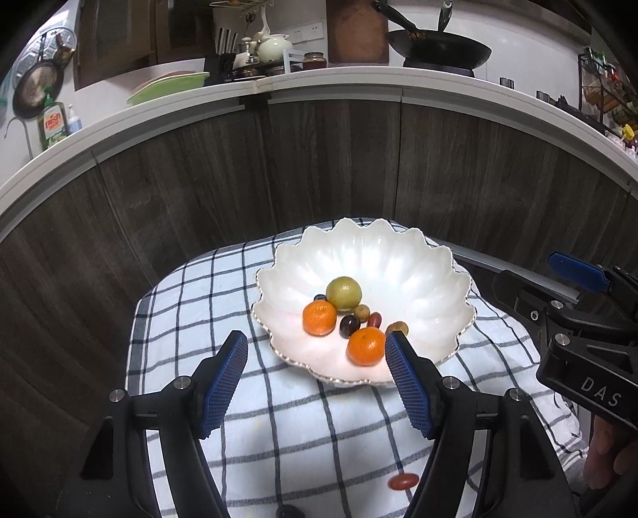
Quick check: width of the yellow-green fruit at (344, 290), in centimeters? about 4.7 cm
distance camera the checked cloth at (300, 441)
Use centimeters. about 21.6 cm
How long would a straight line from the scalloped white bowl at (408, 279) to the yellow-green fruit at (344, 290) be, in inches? about 4.9 in
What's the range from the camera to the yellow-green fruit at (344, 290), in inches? about 12.4 in
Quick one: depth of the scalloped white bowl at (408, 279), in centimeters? about 37.1 cm
